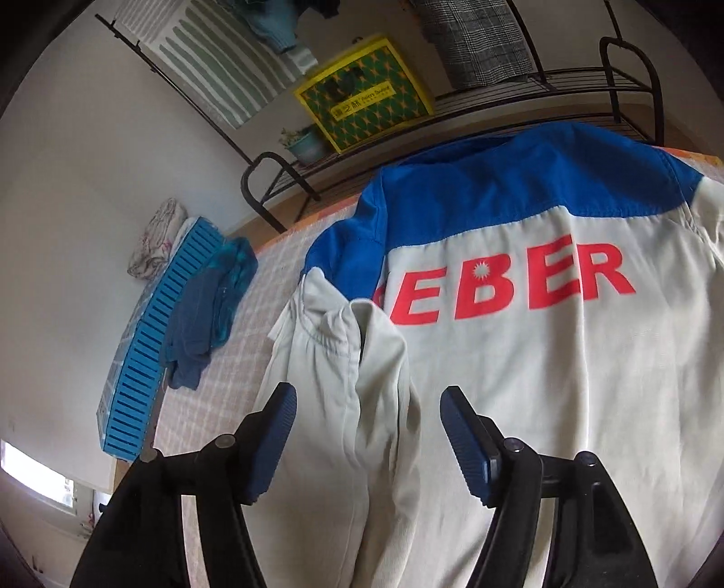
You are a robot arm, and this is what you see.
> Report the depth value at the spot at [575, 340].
Approx. 14.2 cm
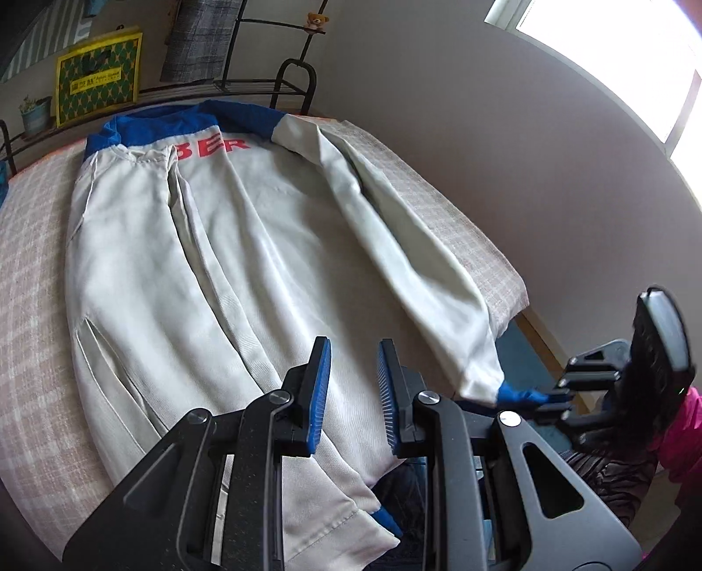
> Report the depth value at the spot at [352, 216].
Approx. 29.9 cm
